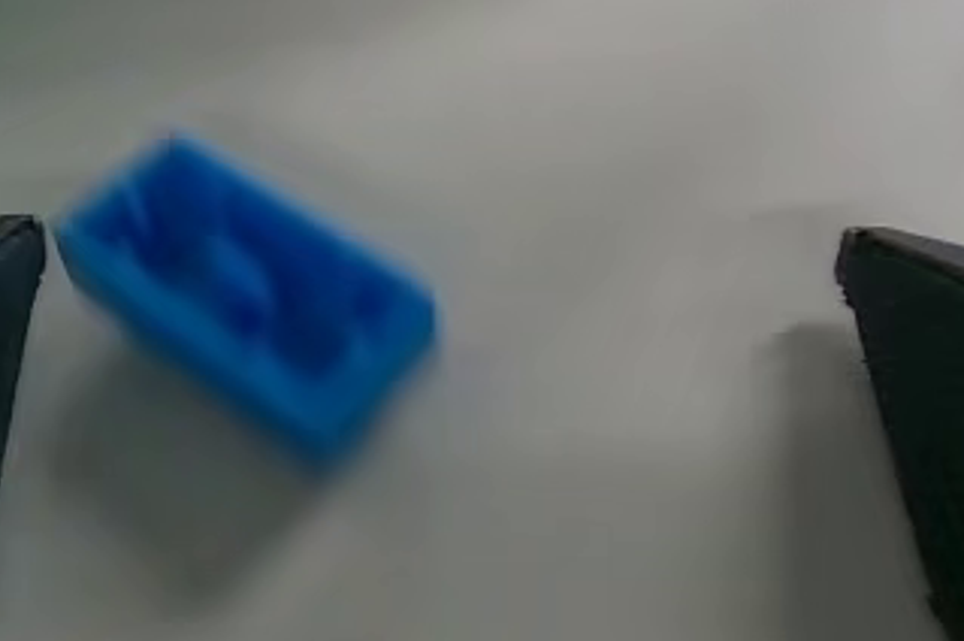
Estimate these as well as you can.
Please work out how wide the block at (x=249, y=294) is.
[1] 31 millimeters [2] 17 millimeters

2

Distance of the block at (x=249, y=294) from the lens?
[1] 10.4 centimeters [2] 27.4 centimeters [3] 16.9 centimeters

1

